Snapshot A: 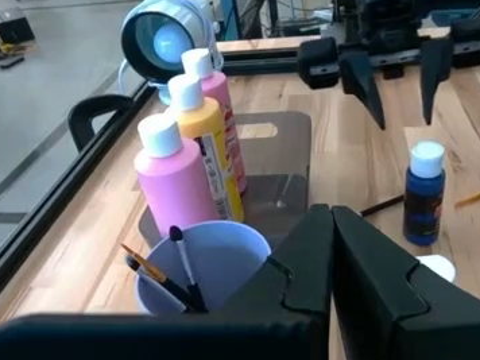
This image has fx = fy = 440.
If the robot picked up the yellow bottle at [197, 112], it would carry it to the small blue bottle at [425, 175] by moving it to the right in the frame.
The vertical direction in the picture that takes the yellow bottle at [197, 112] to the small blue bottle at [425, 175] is down.
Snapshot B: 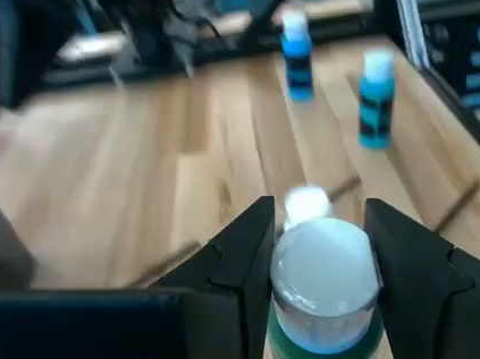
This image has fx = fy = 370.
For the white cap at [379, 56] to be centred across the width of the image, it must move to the left.
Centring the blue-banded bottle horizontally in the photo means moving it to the left.
